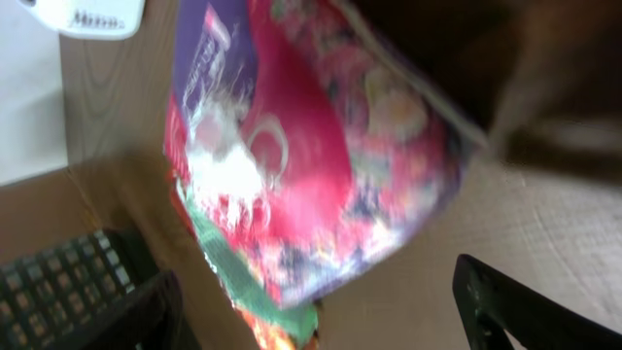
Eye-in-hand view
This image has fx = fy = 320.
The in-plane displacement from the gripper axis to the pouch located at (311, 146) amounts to 0.1cm to the right and 4.2cm up.
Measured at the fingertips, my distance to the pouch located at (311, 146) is 4.3cm.
